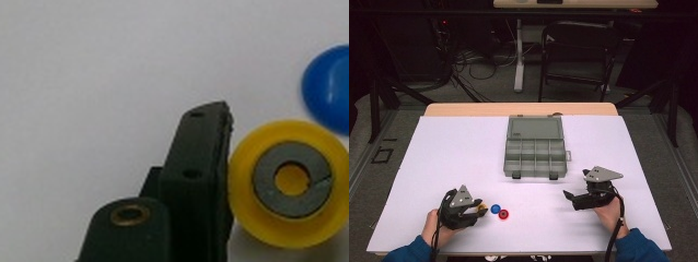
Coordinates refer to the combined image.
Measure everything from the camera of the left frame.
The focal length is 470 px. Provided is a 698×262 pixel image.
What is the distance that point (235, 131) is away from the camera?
131mm

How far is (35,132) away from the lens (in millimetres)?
143

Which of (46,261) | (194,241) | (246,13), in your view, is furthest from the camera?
(246,13)

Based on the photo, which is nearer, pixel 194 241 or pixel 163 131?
pixel 194 241

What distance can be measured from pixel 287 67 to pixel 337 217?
59 millimetres

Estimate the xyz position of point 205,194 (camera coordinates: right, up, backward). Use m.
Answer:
(0.005, -0.010, -0.077)

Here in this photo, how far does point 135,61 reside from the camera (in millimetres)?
148

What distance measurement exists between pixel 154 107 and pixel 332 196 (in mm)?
64

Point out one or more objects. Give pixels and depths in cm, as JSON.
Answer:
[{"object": "yellow disc", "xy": [293, 183], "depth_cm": 9.2}]

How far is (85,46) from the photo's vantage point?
6.04 inches

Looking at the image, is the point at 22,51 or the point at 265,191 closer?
the point at 265,191

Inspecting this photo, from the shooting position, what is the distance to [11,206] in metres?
0.133

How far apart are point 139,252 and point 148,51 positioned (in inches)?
3.61

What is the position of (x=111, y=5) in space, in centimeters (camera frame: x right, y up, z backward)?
(-1.9, 4.1, -15.9)

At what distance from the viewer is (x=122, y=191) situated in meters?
0.129

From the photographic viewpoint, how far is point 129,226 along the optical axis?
0.073m

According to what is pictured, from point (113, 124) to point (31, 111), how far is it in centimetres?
2.5

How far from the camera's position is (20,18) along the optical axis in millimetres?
164
